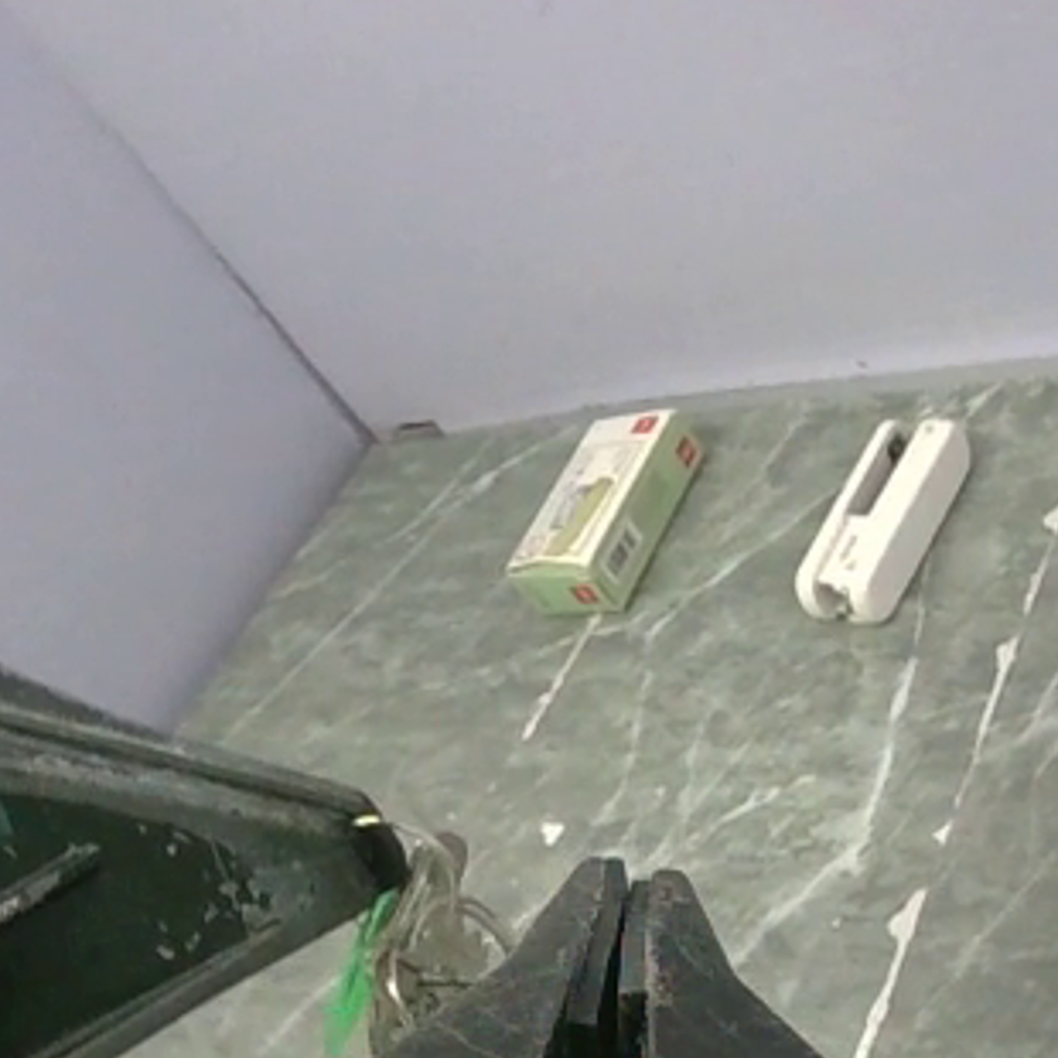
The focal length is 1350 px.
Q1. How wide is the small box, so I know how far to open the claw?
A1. 5.9 cm

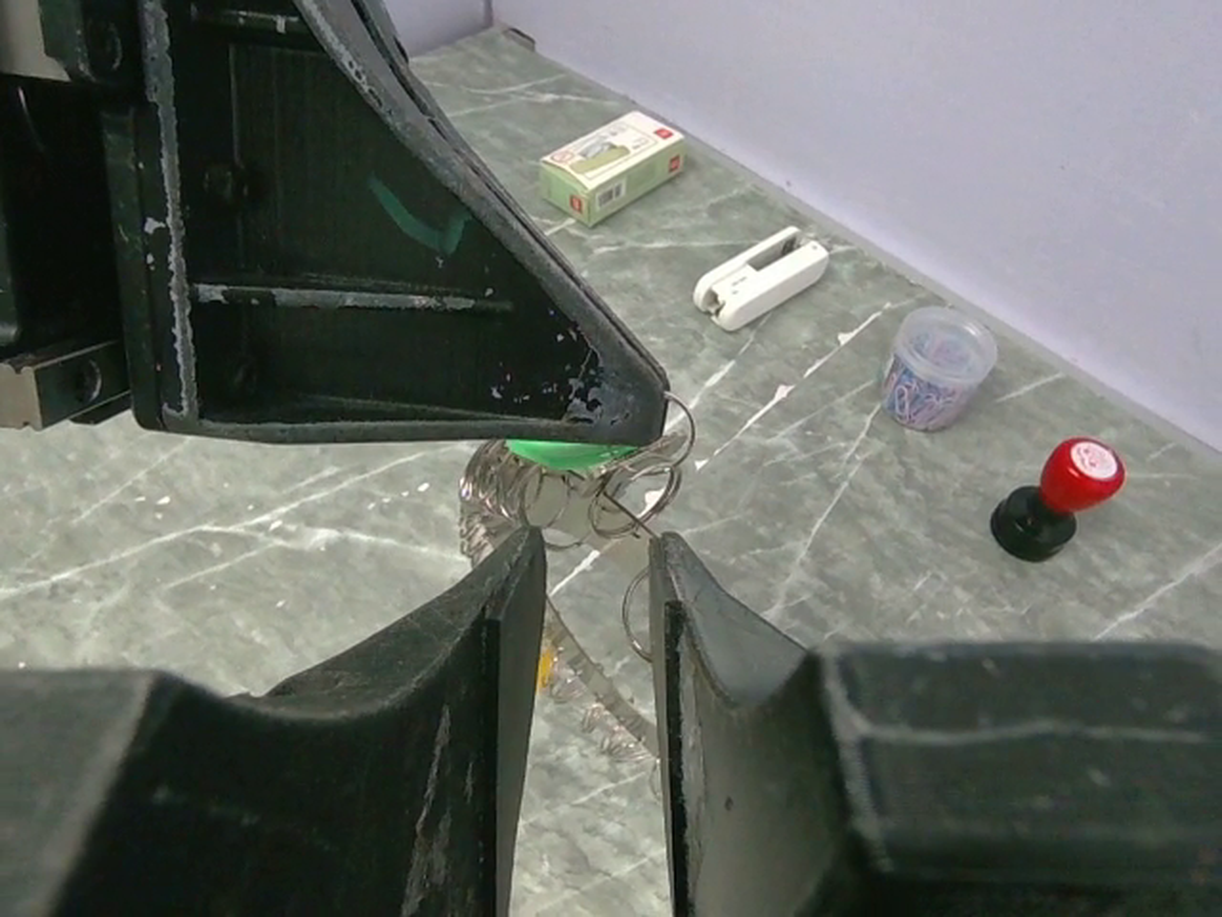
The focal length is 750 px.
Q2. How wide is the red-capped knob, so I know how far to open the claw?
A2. 4.2 cm

